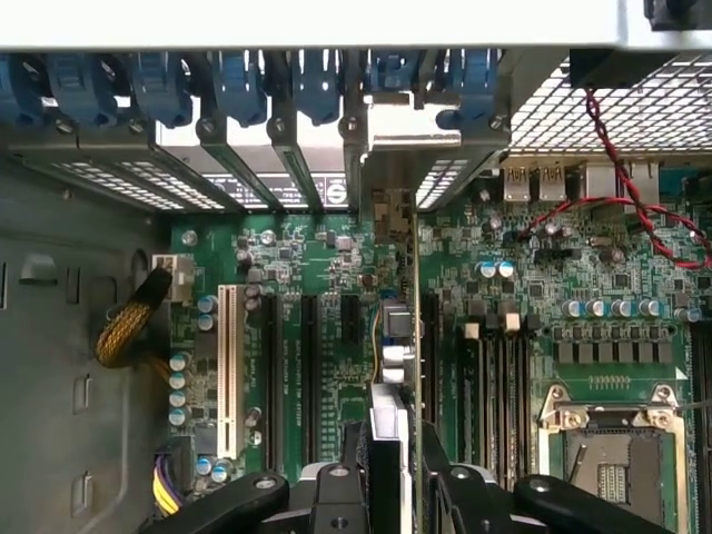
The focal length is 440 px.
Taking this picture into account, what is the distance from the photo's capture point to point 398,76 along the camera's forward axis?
0.376 feet

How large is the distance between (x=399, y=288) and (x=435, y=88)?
0.417 ft

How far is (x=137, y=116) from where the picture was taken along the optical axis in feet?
0.402

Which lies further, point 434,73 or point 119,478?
point 119,478

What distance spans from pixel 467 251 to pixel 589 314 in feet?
0.235

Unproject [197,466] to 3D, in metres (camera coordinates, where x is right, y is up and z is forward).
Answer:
(-0.080, -0.099, 0.221)

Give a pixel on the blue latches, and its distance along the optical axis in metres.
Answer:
(316,83), 0.110 metres

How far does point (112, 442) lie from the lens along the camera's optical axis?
19.1cm

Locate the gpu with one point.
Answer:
(393, 334)

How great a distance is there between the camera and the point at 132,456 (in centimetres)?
20.5

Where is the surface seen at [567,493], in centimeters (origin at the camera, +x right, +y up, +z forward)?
(4.7, -4.9, 9.5)

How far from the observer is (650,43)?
0.083 m

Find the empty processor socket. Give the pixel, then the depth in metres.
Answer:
(606, 467), 0.226 metres

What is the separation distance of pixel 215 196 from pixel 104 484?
0.432ft

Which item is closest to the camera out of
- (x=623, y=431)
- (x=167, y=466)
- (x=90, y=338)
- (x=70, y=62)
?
(x=70, y=62)

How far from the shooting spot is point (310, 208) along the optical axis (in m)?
0.227

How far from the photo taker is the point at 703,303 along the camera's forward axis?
230mm

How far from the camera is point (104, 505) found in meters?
0.183

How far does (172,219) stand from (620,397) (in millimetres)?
255

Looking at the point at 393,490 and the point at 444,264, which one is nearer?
the point at 393,490
